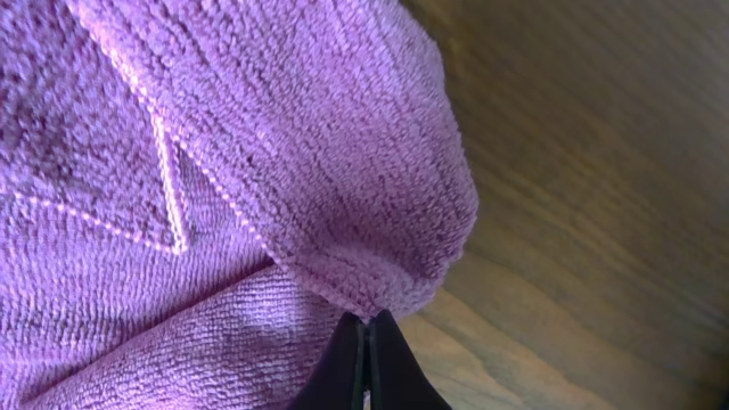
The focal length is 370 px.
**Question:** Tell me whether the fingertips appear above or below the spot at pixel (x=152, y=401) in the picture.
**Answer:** The fingertips appear above the spot at pixel (x=152, y=401) in the picture.

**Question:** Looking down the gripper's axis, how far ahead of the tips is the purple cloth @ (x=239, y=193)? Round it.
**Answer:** Approx. 3 centimeters.

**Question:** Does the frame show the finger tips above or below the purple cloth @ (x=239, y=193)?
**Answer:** In the frame, the finger tips are below the purple cloth @ (x=239, y=193).

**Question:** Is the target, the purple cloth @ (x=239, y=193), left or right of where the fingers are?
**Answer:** That's left.

